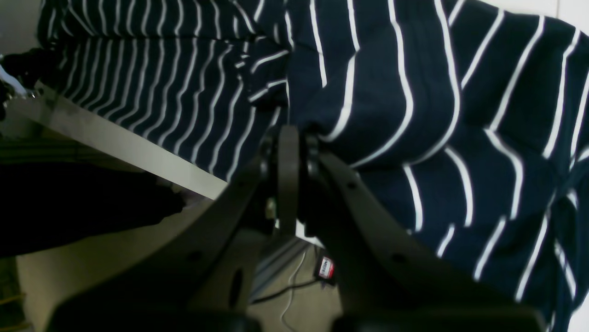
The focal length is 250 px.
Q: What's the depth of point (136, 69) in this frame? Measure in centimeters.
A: It's roughly 34.2 centimeters from the lens.
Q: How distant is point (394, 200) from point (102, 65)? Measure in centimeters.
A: 44.4 centimeters
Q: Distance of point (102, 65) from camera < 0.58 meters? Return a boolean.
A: true
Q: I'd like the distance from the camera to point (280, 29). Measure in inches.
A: About 9.6 inches from the camera.
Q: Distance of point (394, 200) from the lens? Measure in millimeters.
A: 206 millimeters from the camera.
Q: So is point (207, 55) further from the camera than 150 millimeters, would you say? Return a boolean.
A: true
